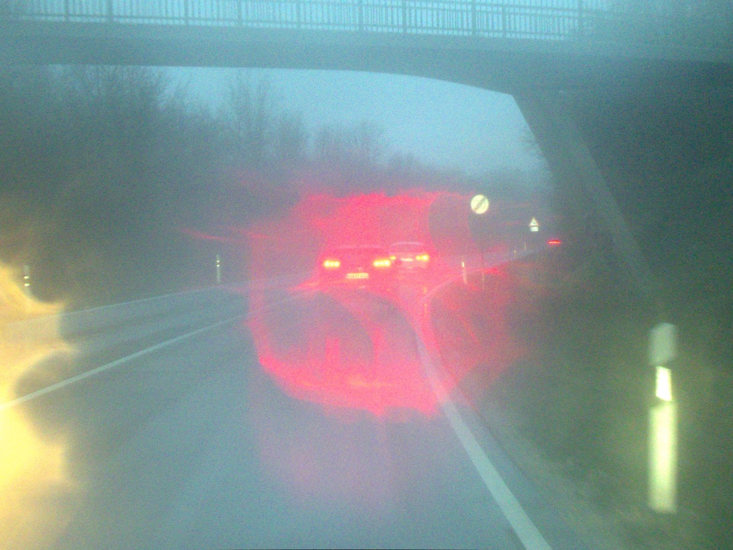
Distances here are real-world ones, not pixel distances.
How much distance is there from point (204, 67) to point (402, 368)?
816cm

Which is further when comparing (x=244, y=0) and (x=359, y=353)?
(x=359, y=353)

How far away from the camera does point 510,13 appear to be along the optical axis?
31.6m

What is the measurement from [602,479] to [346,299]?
23598 mm

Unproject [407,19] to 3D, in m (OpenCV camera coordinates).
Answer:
(0.80, -4.92, 30.47)

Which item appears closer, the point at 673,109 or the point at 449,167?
the point at 673,109

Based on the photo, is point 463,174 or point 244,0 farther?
point 463,174

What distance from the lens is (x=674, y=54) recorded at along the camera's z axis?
33.2 m

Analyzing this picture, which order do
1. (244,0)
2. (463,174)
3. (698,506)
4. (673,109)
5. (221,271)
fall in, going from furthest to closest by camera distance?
(221,271) > (463,174) > (673,109) > (244,0) > (698,506)

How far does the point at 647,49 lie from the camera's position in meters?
32.7

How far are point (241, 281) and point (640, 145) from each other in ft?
70.1

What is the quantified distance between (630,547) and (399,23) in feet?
76.0

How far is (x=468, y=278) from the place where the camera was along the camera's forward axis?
1872 inches

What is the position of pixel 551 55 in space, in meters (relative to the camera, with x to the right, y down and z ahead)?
(3.78, -4.46, 32.11)

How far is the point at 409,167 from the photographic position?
156ft

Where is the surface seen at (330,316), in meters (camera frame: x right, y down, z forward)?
(-0.79, 0.90, 34.09)

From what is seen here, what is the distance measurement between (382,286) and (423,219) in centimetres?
1377

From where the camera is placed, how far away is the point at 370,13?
3031cm

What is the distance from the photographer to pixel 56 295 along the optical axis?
3401 centimetres

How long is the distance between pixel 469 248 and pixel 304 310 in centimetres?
1429

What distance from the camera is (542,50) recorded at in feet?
104

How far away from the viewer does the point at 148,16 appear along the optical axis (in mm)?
28412

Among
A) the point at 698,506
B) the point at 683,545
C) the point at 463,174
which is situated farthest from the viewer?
the point at 463,174
